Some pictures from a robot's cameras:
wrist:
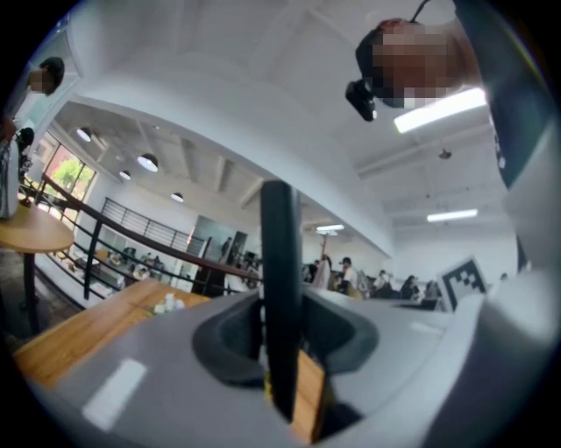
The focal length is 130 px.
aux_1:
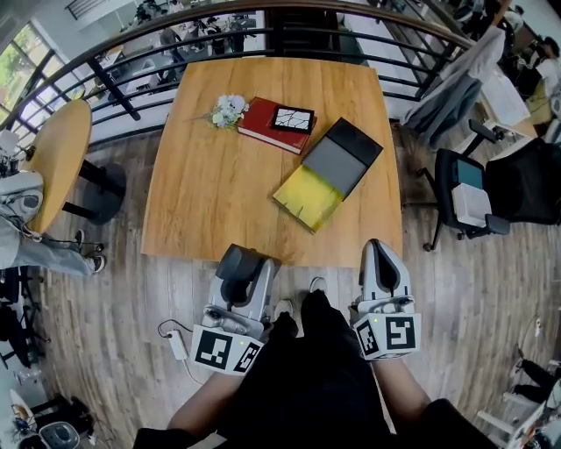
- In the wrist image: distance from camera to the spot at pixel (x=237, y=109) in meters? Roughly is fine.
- It's about 1.3 m away.
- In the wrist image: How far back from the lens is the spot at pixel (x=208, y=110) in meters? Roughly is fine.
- 1.2 m, roughly.
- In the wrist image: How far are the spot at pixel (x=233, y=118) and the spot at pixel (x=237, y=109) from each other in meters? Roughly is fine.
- They're about 0.2 m apart.
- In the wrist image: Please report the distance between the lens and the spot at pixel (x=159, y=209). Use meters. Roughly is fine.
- That's 4.6 m.
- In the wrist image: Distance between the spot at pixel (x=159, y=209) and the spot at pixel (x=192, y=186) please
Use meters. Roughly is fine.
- That's roughly 1.9 m.
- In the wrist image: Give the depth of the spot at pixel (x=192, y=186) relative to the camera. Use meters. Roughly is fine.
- Around 5.5 m.
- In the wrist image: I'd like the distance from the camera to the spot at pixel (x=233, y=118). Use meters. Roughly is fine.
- That's 1.3 m.
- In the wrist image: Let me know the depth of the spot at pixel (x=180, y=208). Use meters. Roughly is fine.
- Estimated at 5.2 m.
